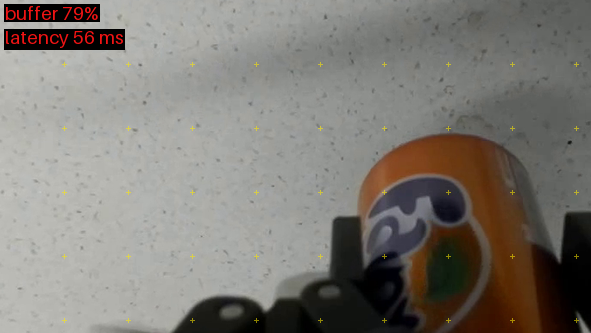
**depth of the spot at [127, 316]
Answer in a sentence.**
In this image, the depth of the spot at [127, 316] is roughly 46.8 cm.

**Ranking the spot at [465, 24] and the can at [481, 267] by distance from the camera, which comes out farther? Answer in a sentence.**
As for the spot at [465, 24] and the can at [481, 267], the farther away is the spot at [465, 24].

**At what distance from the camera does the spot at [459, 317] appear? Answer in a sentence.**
In camera coordinates, the spot at [459, 317] has a depth of 13.3 cm.

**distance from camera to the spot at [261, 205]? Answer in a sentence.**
Looking through the camera, the spot at [261, 205] is about 41.0 cm away.

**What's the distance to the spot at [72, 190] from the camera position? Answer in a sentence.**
In this image, the depth of the spot at [72, 190] is roughly 42.1 cm.

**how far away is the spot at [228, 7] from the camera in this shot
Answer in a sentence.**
The z-distance from the camera to the spot at [228, 7] is 35.1 cm.

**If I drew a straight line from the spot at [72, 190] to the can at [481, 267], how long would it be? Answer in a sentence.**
The straight-line distance between the spot at [72, 190] and the can at [481, 267] is 33.6 cm.

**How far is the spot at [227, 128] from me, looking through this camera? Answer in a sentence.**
Measured from the camera, the spot at [227, 128] is 38.6 cm away.

